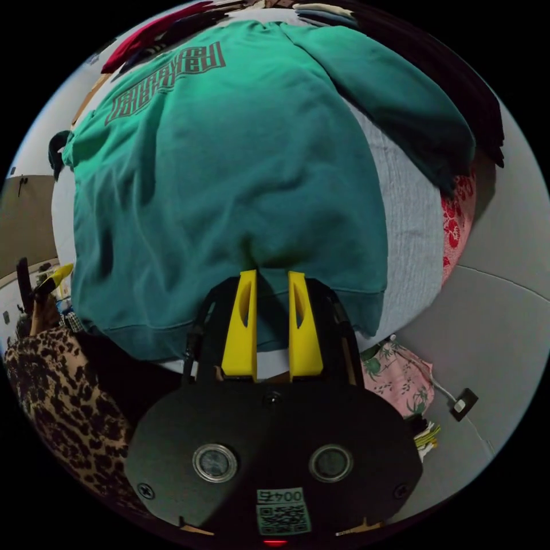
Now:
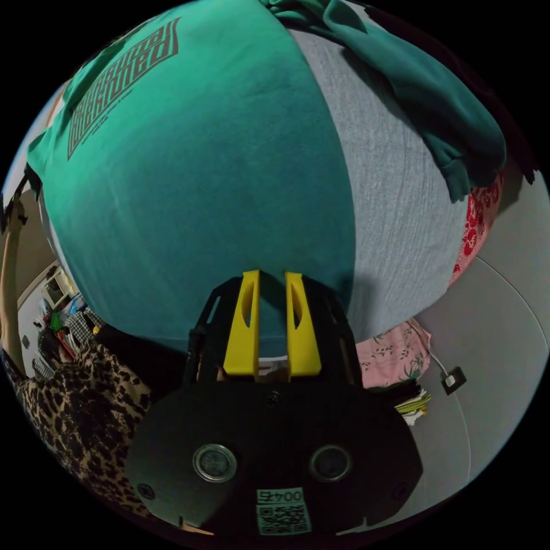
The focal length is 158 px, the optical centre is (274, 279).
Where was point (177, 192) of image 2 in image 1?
[179, 172]
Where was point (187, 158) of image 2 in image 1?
[193, 148]
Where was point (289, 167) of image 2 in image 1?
[270, 156]
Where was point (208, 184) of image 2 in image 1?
[205, 166]
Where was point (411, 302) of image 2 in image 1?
[405, 299]
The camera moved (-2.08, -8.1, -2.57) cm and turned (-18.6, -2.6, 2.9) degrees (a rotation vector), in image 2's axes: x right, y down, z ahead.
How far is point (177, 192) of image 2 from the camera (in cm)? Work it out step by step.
In image 1: (179, 172)
Lens distortion: too large to triangulate
Depth ≈ 13.5 cm
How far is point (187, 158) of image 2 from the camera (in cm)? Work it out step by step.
In image 1: (193, 148)
Lens distortion: too large to triangulate
Depth ≈ 11.7 cm
